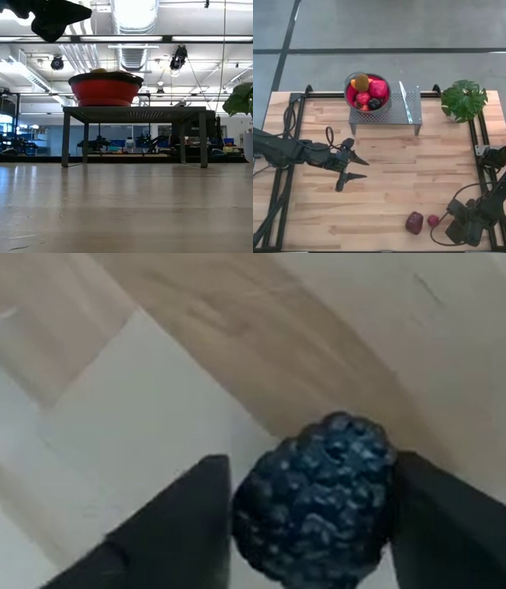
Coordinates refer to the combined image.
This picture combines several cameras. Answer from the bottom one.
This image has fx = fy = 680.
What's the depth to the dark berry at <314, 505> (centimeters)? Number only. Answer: 9.6
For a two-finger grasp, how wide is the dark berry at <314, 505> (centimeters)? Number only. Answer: 2.2
